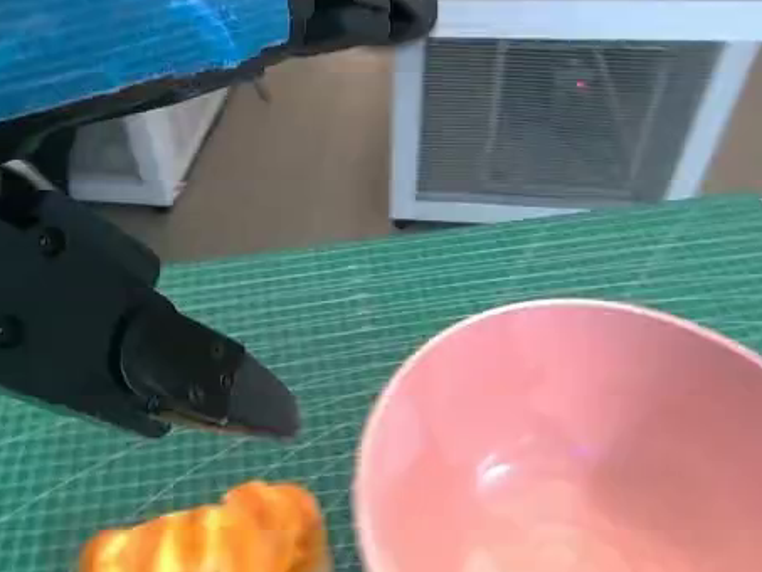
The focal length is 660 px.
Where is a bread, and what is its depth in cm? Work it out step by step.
Location: (204, 564)
Opposite edges: (79, 559), (332, 559)
Size in the image = 332 - 79 = 253 px
Actual size ≈ 11.8 cm
Distance from the camera = focal length · actual size / size in the image = 660 · 11.8 / 253 = 30.8 cm
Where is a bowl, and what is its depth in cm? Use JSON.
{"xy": [611, 476], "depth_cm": 33.0}
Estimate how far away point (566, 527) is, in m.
0.327
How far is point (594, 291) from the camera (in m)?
0.459
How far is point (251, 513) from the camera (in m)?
0.306
